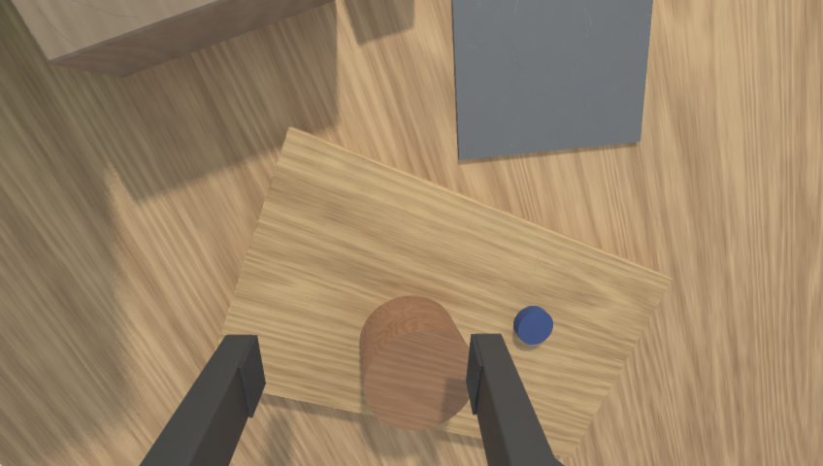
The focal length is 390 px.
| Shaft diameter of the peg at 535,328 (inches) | 0.8 |
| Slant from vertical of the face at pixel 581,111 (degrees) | 90 |
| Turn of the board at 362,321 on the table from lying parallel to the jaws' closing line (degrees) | 22 |
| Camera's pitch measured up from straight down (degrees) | 19 |
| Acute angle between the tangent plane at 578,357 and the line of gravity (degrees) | 90 |
